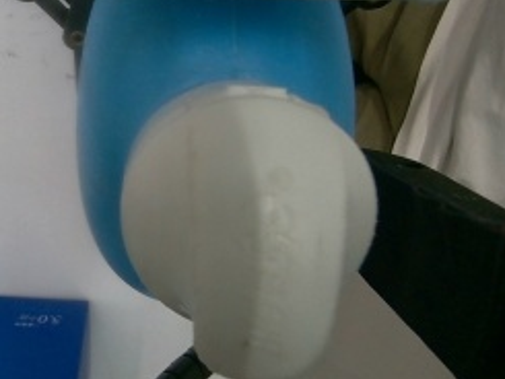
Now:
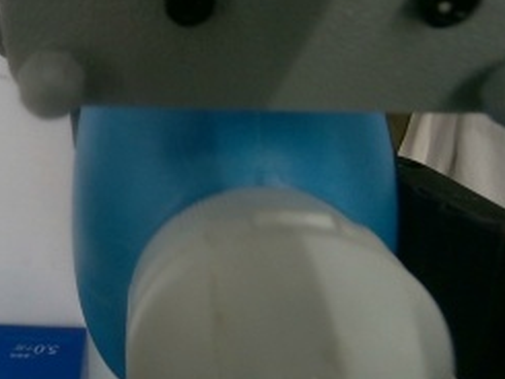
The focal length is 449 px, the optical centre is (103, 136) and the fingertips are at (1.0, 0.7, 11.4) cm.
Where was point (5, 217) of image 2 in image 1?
[10, 192]
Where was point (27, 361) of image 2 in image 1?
[31, 330]
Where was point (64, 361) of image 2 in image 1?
[67, 331]
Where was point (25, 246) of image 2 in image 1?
[30, 220]
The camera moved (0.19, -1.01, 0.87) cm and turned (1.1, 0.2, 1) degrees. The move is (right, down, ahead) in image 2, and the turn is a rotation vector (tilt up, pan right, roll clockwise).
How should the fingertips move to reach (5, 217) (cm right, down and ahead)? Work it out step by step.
Match in image 1: (10, 192)
Lens distortion: small
With the camera's turn undone = (10, 192) rotated by (-1.1, -0.2, -1) degrees = (9, 202)
Shift in y = 202 - 217 = -15 px
Pixels from centre = 202 - 136 = 66 px
Depth = (focal length * move down - pixels from centre * move ahead) / shift = (449 * (-1.01) - 66 * 0.87) / (-15) = (-453.49 - 57.42) / (-15) = -510.91 / (-15) = 34.1 cm
Right of the camera = (x - centre x) * depth / focal length = (5 - 103) * 34.1 / 449 = -7.4 cm
Down from the camera = (y - centre y) * depth / focal length = (217 - 136) * 34.1 / 449 = 6.2 cm
From the fingertips = (right, down, depth) - fingertips = (-7.4, 6.2, 34.1) - (1.0, 0.7, 11.4) = (-8.4, 5.5, 22.7) cm
Between the fingers? no
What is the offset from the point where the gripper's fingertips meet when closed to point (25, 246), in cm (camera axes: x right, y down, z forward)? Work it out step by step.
Match in image 1: (30, 220)
Lens distortion: small
With the camera's turn undone = (30, 220) rotated by (-1.1, -0.2, -1) degrees = (30, 230)
Shift in y = 230 - 246 = -16 px
Pixels from centre = 230 - 136 = 94 px
Depth = (focal length * move down - pixels from centre * move ahead) / shift = (449 * (-1.01) - 94 * 0.87) / (-16) = (-453.49 - 81.78) / (-16) = -535.27 / (-16) = 33.5 cm
Right of the camera = (x - centre x) * depth / focal length = (25 - 103) * 33.5 / 449 = -5.8 cm
Down from the camera = (y - centre y) * depth / focal length = (246 - 136) * 33.5 / 449 = 8.2 cm
From the fingertips = (right, down, depth) - fingertips = (-5.8, 8.2, 33.5) - (1.0, 0.7, 11.4) = (-6.8, 7.5, 22.1) cm
Between the fingers? no
